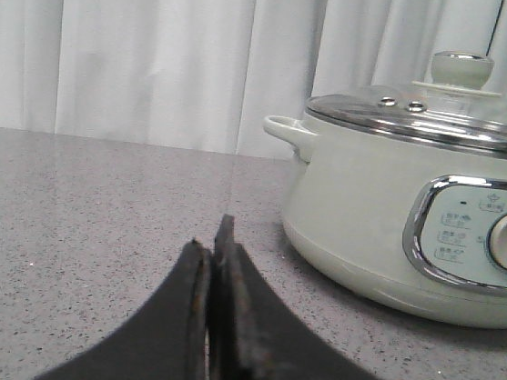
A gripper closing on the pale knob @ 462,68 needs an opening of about 2.7 cm.
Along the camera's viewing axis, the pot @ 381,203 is 30.7 cm out.
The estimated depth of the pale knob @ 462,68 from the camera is 35.9 cm.
